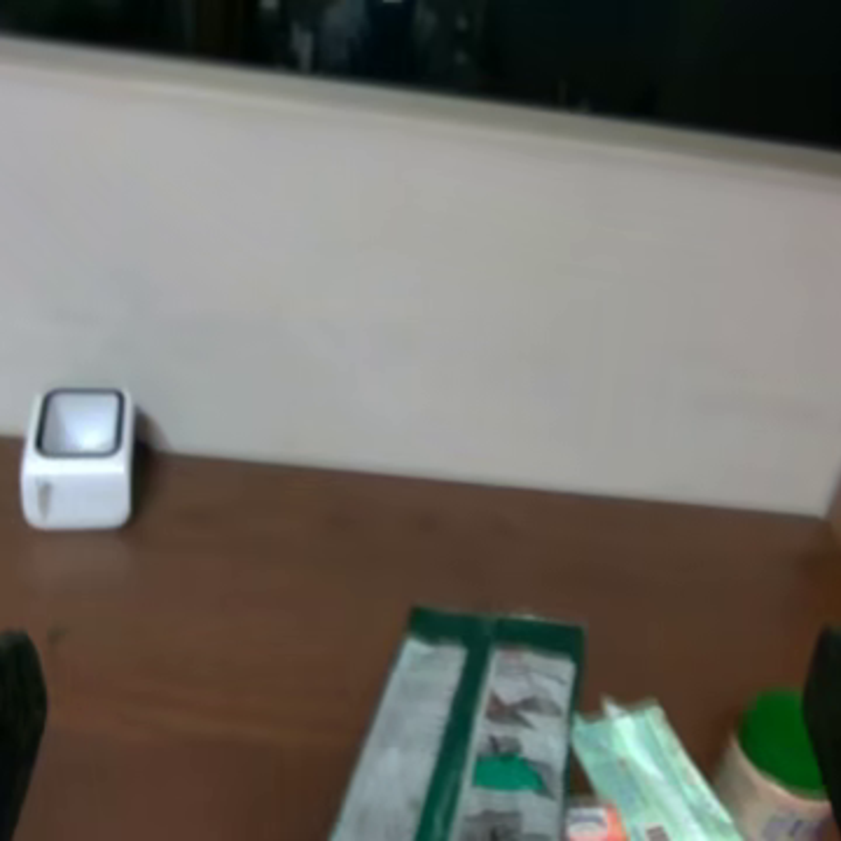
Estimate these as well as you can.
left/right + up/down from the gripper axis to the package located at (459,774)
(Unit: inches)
1.0 in right, 12.6 in down
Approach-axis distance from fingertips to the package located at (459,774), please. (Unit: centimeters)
25.9 cm
